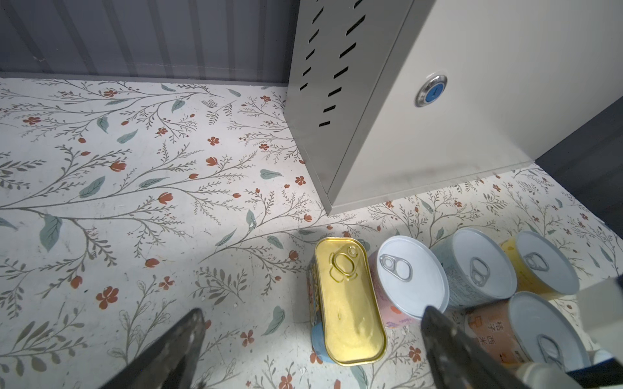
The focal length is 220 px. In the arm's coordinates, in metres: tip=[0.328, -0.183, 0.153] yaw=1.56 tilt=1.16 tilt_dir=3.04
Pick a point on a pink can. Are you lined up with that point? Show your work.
Pink can: pixel (409, 276)
Going straight down, the gripper lands at: (276, 356)
Gap right in the image: about 0.115 m
Gap up in the image: about 0.054 m
Image right, in the arm's axes = (cos(yaw), sin(yaw)) = (cos(1.56), sin(1.56)) = (0.011, 1.000)
Image up, in the arm's axes = (-sin(yaw), cos(yaw)) = (-1.000, 0.011)
Move = gap right * image right + gap up * image up = 0.115 * (0.011, 1.000) + 0.054 * (-1.000, 0.011) = (-0.053, 0.116) m
New position = tip + move = (0.328, -0.183) + (-0.053, 0.116) = (0.275, -0.067) m
Distance to move = sqrt((-0.053)^2 + 0.116^2) = 0.128 m
Lined up (within 0.02 m)? 0.128 >= 0.02, so no
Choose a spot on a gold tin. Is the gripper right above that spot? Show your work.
Gold tin: pixel (350, 303)
Going straight down, the gripper lands at: (276, 356)
Gap right in the image: about 0.059 m
Gap up in the image: about 0.033 m
Image right, in the arm's axes = (cos(yaw), sin(yaw)) = (cos(1.56), sin(1.56)) = (0.011, 1.000)
Image up, in the arm's axes = (-sin(yaw), cos(yaw)) = (-1.000, 0.011)
Move = gap right * image right + gap up * image up = 0.059 * (0.011, 1.000) + 0.033 * (-1.000, 0.011) = (-0.032, 0.059) m
New position = tip + move = (0.328, -0.183) + (-0.032, 0.059) = (0.296, -0.124) m
Distance to move = sqrt((-0.032)^2 + 0.059^2) = 0.067 m
Lined up (within 0.02 m)? 0.067 >= 0.02, so no
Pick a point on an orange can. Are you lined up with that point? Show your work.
Orange can: pixel (525, 334)
Going straight down, the gripper lands at: (276, 356)
Gap right in the image: about 0.224 m
Gap up in the image: about 0.013 m
Image right, in the arm's axes = (cos(yaw), sin(yaw)) = (cos(1.56), sin(1.56)) = (0.011, 1.000)
Image up, in the arm's axes = (-sin(yaw), cos(yaw)) = (-1.000, 0.011)
Move = gap right * image right + gap up * image up = 0.224 * (0.011, 1.000) + 0.013 * (-1.000, 0.011) = (-0.011, 0.224) m
New position = tip + move = (0.328, -0.183) + (-0.011, 0.224) = (0.317, 0.041) m
Distance to move = sqrt((-0.011)^2 + 0.224^2) = 0.224 m
Lined up (within 0.02 m)? 0.224 >= 0.02, so no
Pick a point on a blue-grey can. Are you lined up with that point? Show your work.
Blue-grey can: pixel (475, 266)
Going straight down, the gripper lands at: (276, 356)
Gap right in the image: about 0.200 m
Gap up in the image: about 0.071 m
Image right, in the arm's axes = (cos(yaw), sin(yaw)) = (cos(1.56), sin(1.56)) = (0.011, 1.000)
Image up, in the arm's axes = (-sin(yaw), cos(yaw)) = (-1.000, 0.011)
Move = gap right * image right + gap up * image up = 0.200 * (0.011, 1.000) + 0.071 * (-1.000, 0.011) = (-0.069, 0.201) m
New position = tip + move = (0.328, -0.183) + (-0.069, 0.201) = (0.259, 0.018) m
Distance to move = sqrt((-0.069)^2 + 0.201^2) = 0.213 m
Lined up (within 0.02 m)? 0.213 >= 0.02, so no
